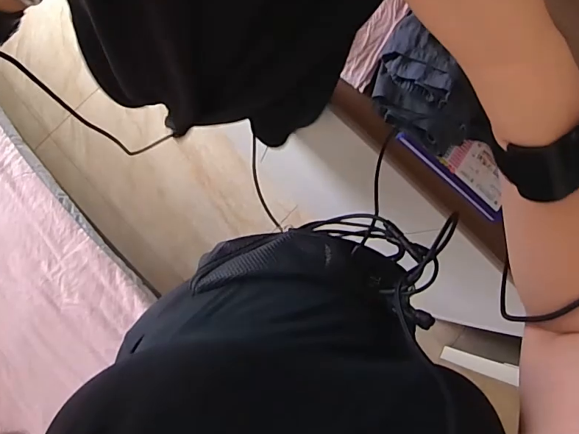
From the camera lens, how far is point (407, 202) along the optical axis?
1.834 meters

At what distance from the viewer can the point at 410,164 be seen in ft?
2.459

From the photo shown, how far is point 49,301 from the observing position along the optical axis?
36.67 inches

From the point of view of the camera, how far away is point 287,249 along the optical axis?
48.8 centimetres

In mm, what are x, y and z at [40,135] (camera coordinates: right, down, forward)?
(-894, -257, 1428)

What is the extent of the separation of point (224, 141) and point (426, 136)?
0.947 m

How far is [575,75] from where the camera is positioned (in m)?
0.199

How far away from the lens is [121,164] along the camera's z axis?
145.2 centimetres

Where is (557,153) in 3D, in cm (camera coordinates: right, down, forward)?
(14.7, -2.7, 21.4)

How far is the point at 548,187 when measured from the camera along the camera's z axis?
0.748ft

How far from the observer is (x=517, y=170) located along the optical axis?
0.240 m

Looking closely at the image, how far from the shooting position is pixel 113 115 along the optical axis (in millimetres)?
1500

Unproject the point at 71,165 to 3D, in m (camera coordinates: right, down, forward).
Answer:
(-0.745, -0.153, 1.416)
